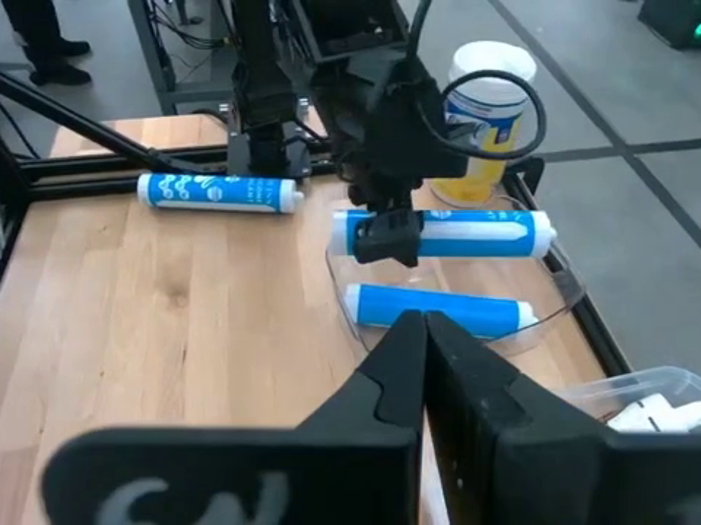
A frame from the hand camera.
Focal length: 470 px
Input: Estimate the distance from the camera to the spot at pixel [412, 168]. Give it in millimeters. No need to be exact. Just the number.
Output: 344
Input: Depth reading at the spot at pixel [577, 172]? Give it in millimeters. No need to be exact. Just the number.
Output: 2076
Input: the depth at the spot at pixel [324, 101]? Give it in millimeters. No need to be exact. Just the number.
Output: 369
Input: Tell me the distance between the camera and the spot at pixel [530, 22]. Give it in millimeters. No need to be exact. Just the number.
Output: 3043
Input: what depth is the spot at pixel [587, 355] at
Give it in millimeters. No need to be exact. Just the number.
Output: 561
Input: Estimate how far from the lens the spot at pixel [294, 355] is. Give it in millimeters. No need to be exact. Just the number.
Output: 557
